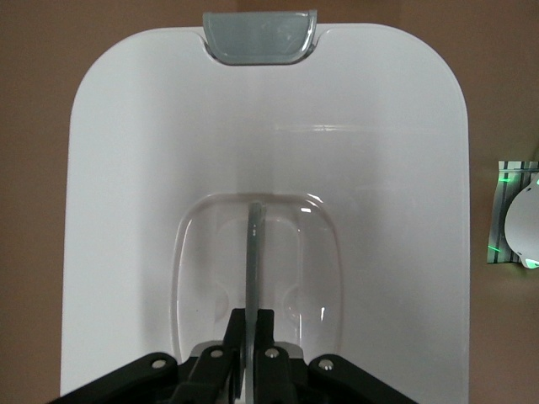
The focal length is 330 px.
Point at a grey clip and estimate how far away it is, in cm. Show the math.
Position in the image: (242, 38)
Edges: (207, 39), (314, 37)
Apparent span = sqrt((314 - 207)**2 + (39 - 37)**2) = 107 px
True span ~ 5.9 cm
Distance = focal length * true span / apparent span = 330 * 5.9 / 107 = 18.2 cm
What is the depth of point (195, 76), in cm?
18.8
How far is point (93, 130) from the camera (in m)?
0.19
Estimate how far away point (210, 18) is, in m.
0.18
